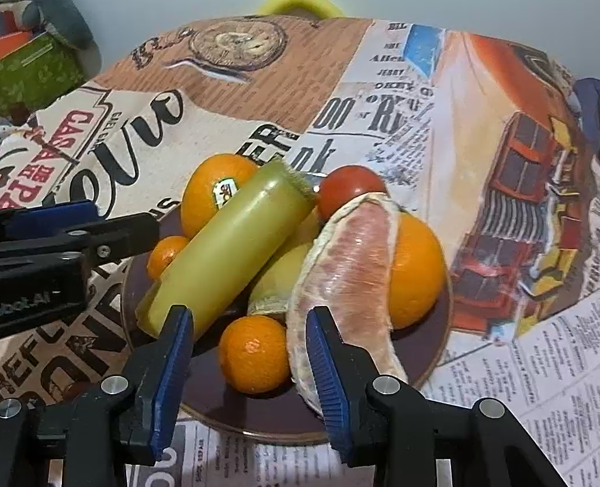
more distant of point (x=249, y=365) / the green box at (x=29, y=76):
the green box at (x=29, y=76)
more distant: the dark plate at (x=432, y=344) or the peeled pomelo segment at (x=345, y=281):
the dark plate
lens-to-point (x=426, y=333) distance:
18.2 centimeters
